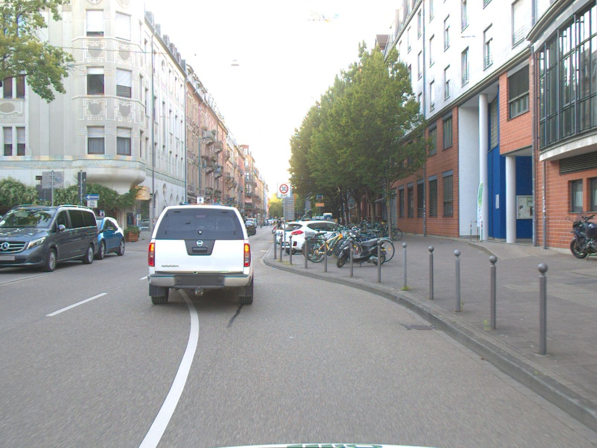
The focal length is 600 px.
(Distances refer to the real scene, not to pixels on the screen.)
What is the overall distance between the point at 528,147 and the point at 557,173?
304cm

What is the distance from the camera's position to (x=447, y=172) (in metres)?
35.0

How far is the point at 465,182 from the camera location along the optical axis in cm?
3294

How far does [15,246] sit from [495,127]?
23242 millimetres

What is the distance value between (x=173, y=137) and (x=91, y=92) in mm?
16908

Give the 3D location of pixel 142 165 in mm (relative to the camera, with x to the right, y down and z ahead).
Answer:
(-10620, -3768, 41079)

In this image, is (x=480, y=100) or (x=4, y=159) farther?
(x=4, y=159)

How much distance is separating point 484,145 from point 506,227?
4345mm

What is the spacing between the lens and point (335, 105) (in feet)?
117

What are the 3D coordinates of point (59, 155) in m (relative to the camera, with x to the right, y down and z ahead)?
(-15.66, -4.28, 39.57)

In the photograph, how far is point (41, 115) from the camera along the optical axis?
39.5 m

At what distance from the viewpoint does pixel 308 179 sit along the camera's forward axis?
60.1 meters

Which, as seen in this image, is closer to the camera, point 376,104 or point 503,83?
point 503,83

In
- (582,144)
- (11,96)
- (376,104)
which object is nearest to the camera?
(582,144)

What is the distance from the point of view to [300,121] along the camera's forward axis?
58815 mm

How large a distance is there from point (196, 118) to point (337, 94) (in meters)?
33.5

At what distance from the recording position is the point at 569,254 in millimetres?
19158

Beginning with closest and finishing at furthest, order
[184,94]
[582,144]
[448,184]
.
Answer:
1. [582,144]
2. [448,184]
3. [184,94]

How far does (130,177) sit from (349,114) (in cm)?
1567

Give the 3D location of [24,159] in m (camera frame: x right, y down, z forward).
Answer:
(-17.92, -4.00, 39.57)

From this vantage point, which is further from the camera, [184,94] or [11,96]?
[184,94]

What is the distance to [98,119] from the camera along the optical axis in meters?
38.9

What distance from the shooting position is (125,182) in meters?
40.0
